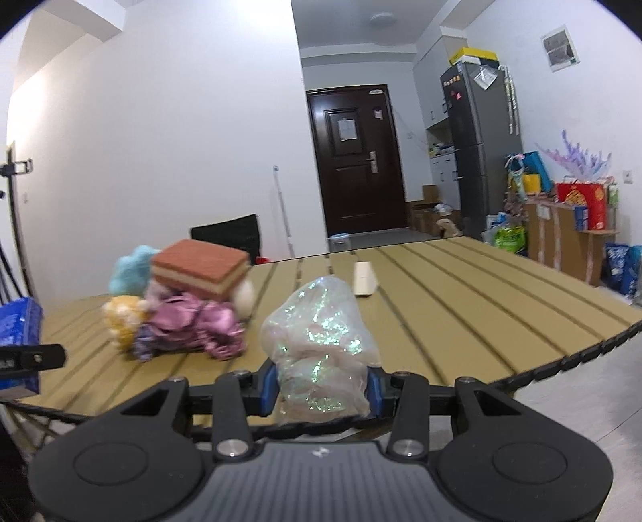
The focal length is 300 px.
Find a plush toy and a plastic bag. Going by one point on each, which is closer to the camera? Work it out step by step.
Plush toy: pixel (125, 314), depth ≈ 27.2 cm
Plastic bag: pixel (322, 348), depth ≈ 11.7 cm
Depths: 11.7 < 27.2
Answer: plastic bag
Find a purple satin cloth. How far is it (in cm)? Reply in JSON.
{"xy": [183, 323], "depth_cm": 27.9}
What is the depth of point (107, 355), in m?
0.320
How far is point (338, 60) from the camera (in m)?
3.307
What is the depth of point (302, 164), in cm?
172.0
